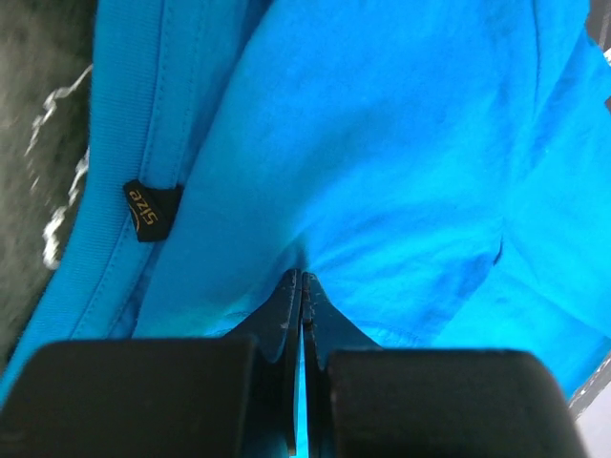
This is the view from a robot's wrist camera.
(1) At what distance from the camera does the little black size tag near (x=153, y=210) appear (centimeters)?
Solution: 10.6 centimeters
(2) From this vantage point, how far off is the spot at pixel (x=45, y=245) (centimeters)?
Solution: 10.2 centimeters
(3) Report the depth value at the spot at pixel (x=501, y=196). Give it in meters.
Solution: 0.183 meters
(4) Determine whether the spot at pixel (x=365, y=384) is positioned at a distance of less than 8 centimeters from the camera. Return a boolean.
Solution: true
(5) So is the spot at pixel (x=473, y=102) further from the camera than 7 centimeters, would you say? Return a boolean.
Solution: true
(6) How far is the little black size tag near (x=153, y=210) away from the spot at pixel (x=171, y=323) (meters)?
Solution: 0.044 meters
